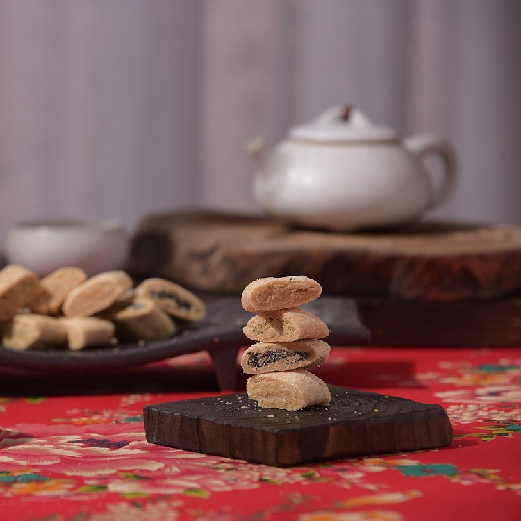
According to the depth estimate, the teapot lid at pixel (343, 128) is 977 millimetres from the camera.
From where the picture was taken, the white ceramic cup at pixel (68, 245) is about 920 millimetres away.
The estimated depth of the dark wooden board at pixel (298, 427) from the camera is 625 millimetres.
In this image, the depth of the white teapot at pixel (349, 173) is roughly 958 millimetres.
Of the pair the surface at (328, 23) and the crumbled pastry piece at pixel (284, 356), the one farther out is the surface at (328, 23).
